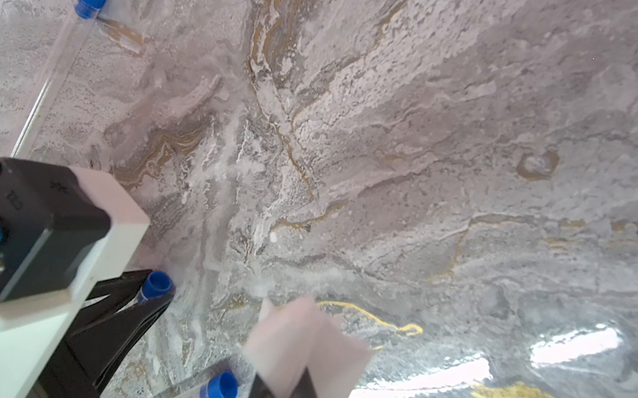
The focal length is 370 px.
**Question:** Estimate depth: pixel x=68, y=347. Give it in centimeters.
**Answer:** 14.9 centimeters

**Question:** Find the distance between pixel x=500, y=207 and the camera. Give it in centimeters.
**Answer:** 16.7 centimeters

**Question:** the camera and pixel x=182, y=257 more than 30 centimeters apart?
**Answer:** nope

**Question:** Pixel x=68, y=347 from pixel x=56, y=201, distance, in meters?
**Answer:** 0.083 meters

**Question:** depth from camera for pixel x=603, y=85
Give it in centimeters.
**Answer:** 15.1 centimeters

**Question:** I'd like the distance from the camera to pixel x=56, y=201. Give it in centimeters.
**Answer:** 9.9 centimeters

